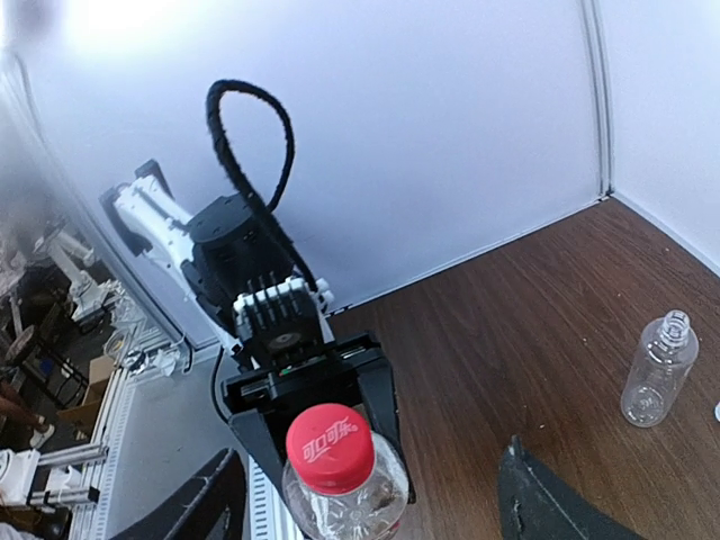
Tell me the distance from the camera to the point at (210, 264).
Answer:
Its depth is about 9.2 in.
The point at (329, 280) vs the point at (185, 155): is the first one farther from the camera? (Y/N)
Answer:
Y
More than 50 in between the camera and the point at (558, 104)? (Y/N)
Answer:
N
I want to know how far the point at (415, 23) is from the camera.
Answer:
Estimated at 20.4 in.
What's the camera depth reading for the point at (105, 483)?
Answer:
I'd say 21.6 in.
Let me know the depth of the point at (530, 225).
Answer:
Around 29.8 in.
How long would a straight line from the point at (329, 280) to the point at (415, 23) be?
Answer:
Somewhere around 19.4 in.
